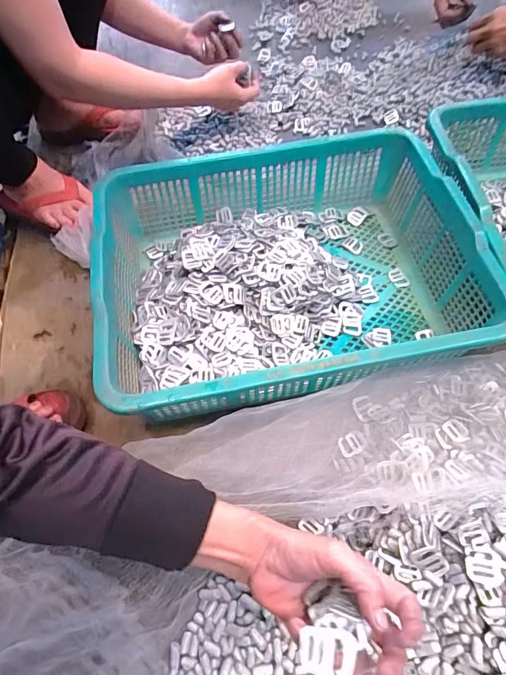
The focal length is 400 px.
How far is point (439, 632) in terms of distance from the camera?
1.176 ft

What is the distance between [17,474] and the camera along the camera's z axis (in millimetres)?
269

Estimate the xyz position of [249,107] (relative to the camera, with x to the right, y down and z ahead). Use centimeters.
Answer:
(-0.7, -48.1, 86.5)

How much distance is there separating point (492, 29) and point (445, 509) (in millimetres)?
866

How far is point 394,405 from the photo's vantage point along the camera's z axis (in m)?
0.51

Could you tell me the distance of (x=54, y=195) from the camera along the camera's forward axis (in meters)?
0.68

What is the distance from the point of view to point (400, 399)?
0.52 meters

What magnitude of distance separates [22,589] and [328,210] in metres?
0.67

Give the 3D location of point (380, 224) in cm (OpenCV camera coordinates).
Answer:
(22.1, -19.4, 70.2)

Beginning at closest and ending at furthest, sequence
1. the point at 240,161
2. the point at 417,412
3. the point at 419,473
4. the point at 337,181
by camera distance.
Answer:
the point at 419,473, the point at 417,412, the point at 240,161, the point at 337,181

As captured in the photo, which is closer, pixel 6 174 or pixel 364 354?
pixel 364 354

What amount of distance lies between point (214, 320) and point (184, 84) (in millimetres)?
402

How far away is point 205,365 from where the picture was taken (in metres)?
0.52

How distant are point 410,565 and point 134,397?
1.039 ft

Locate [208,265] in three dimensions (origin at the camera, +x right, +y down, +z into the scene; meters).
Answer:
(-0.061, -0.097, 0.557)

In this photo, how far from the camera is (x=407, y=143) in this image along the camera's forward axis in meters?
0.62

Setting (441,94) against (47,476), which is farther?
(441,94)

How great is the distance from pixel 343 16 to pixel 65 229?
106.3cm

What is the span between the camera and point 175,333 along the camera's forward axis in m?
0.52

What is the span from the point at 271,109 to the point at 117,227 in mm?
487

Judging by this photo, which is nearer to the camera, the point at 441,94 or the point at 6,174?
the point at 6,174

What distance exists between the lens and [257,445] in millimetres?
405

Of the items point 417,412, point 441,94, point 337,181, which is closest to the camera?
point 417,412
